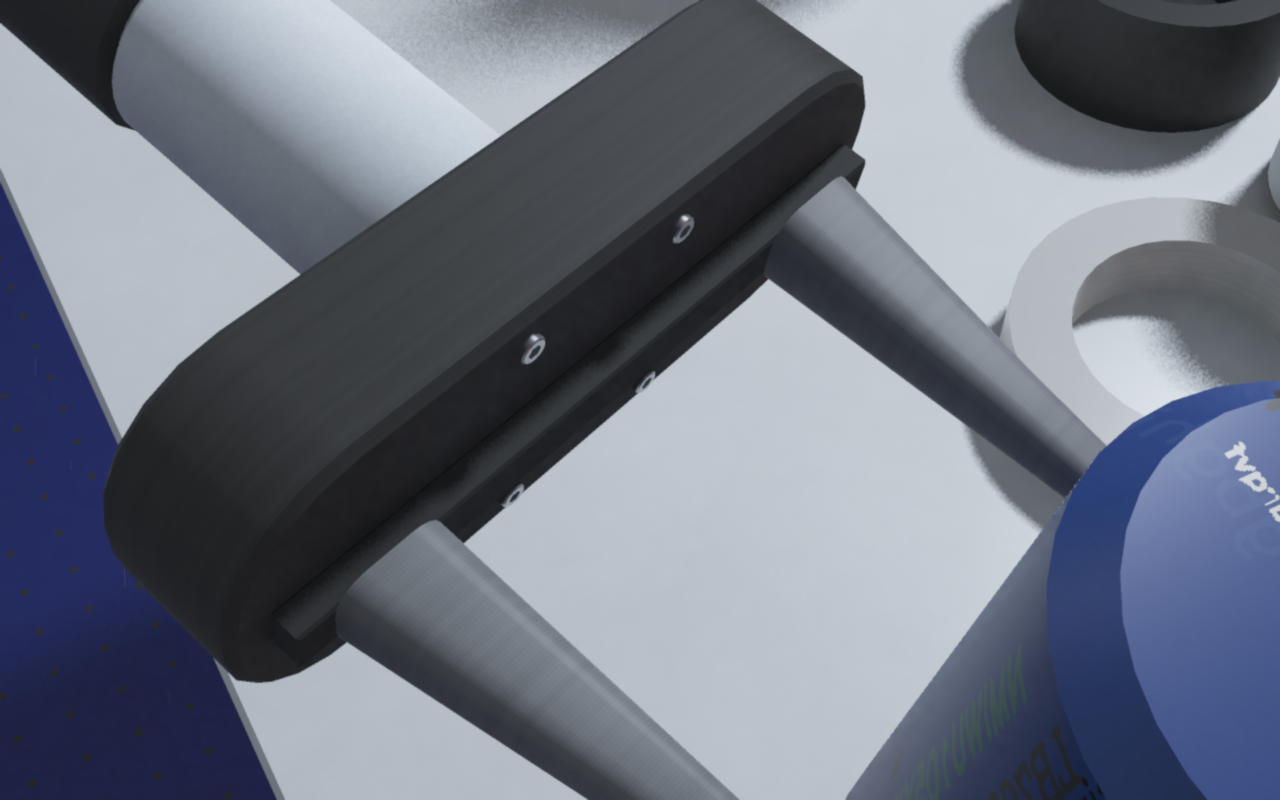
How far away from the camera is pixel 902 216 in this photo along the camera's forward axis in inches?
20.89

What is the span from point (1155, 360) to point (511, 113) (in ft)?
0.80

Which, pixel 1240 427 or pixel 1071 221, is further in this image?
pixel 1071 221

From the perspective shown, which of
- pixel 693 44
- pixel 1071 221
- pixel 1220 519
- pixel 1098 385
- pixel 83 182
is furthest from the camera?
pixel 83 182

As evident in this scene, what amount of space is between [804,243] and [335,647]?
0.337 ft

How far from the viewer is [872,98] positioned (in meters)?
0.57

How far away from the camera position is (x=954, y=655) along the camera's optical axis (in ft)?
0.70

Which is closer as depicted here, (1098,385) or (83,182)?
(1098,385)

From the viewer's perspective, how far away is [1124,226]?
1.618ft

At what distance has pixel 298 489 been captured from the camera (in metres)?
0.20

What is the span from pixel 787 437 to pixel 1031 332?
0.264 ft

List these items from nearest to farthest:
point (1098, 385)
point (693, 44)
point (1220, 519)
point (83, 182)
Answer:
point (1220, 519), point (693, 44), point (1098, 385), point (83, 182)

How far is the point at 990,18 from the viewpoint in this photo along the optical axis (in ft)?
1.94

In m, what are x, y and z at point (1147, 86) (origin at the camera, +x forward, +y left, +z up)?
(0.537, -0.177, 0.109)

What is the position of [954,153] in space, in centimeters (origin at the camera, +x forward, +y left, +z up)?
(54.8, -11.2, 8.8)

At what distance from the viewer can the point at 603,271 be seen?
9.09 inches

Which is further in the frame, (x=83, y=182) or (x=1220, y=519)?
(x=83, y=182)

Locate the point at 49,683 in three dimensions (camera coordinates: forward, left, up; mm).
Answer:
(1308, 501, -240)

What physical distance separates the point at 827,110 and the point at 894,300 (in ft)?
0.11

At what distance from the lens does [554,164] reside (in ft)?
0.78

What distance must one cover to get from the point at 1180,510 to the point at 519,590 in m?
0.29

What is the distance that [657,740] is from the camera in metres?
0.21

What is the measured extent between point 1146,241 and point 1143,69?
7.8cm
